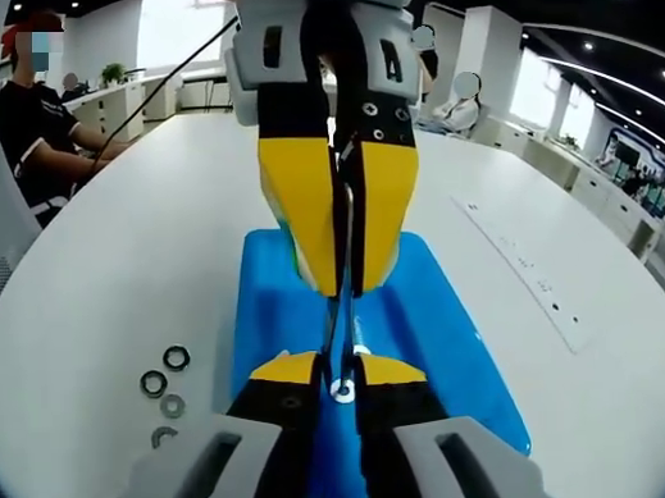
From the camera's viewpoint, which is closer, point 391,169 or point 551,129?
point 391,169

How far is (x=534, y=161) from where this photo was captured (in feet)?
7.252

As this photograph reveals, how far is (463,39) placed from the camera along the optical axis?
9.602 feet

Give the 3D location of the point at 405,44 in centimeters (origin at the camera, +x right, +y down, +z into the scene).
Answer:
(3.1, -8.9, 9.0)

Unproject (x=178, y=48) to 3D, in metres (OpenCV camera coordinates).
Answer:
(-2.505, -3.139, 2.891)

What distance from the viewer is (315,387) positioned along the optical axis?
8.3 cm

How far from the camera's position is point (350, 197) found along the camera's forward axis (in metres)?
0.082

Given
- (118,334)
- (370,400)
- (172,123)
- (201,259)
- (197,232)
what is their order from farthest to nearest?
(172,123)
(197,232)
(201,259)
(118,334)
(370,400)

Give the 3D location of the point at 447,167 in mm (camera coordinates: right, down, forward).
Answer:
(238, -168, 505)

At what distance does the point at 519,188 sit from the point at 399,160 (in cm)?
59.2

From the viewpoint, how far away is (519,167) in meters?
0.698

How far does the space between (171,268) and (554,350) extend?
34.5cm

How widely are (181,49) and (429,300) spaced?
4885 mm

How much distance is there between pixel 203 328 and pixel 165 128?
0.563m

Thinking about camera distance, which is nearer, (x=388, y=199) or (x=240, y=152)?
(x=388, y=199)

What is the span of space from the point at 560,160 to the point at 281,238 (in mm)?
3266

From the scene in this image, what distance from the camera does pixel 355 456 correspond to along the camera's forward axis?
11.2 cm

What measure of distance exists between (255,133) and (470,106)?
6.591ft

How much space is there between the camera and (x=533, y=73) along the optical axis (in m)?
3.061

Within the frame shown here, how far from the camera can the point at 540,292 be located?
9.12 inches

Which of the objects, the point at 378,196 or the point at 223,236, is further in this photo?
the point at 223,236

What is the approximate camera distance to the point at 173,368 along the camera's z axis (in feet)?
0.443

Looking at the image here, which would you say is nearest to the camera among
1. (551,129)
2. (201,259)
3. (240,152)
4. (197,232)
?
(201,259)
